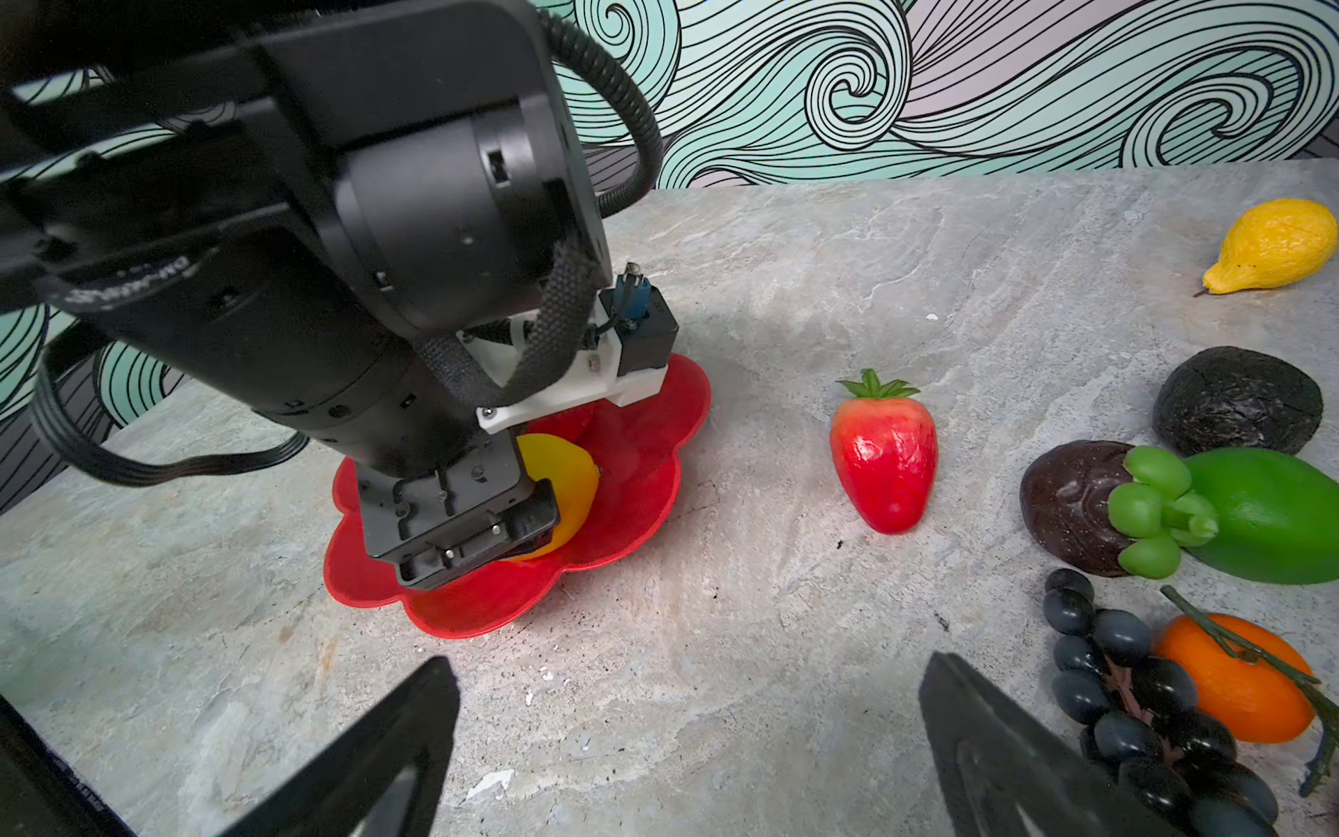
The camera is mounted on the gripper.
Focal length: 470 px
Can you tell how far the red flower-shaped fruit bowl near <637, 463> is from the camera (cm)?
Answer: Approximately 33.5cm.
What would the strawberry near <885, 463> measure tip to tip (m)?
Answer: That's around 0.080m.
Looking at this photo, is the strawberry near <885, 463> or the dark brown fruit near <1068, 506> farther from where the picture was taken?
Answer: The strawberry is farther.
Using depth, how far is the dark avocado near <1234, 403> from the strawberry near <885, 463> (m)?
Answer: Just about 0.163m.
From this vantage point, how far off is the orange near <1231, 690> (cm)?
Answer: Looks like 17.2cm.
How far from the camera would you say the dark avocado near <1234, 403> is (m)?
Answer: I'd estimate 0.228m.
